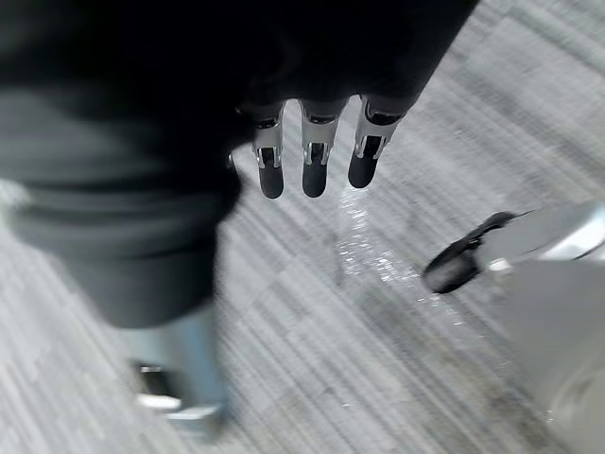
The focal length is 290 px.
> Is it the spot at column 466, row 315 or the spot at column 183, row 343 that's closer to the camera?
the spot at column 183, row 343
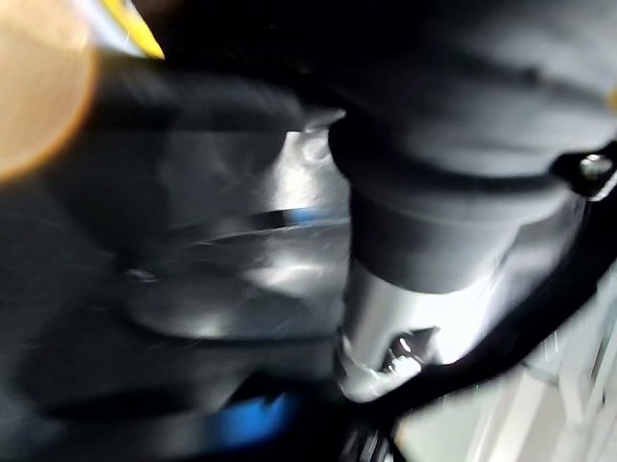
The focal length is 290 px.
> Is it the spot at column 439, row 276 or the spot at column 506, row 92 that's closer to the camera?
the spot at column 506, row 92
